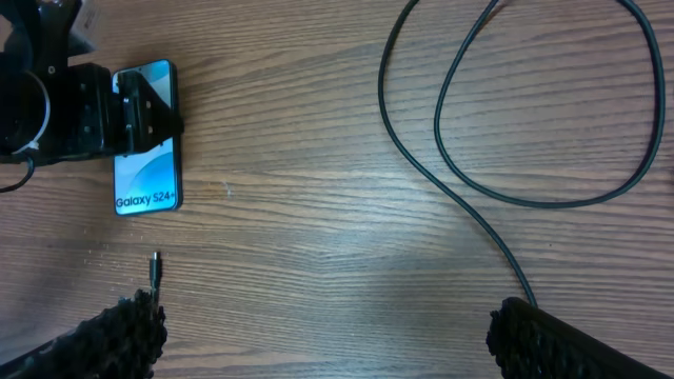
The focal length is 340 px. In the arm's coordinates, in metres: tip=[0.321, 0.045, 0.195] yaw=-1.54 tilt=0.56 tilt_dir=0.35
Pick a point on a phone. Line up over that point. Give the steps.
Phone: at (149, 172)
Where the gripper would land: (380, 252)
Error right in the image ≈ -0.229 m
Error up in the image ≈ 0.073 m
Image right, in the arm's axes = (cos(yaw), sin(yaw)) = (cos(-1.54), sin(-1.54)) = (0.031, -1.000)
Image up, in the arm's axes = (-sin(yaw), cos(yaw)) = (1.000, 0.031)
Move = error right · image right + error up · image up = -0.229 · (0.031, -1.000) + 0.073 · (1.000, 0.031) = (0.066, 0.231) m
Goal = tip + move = (0.321, 0.045) + (0.066, 0.231) = (0.387, 0.276) m
Distance to move = √(0.066² + 0.231²) = 0.240 m
Lined up before moving (within 0.02 m)? 0.240 ≥ 0.02, so no
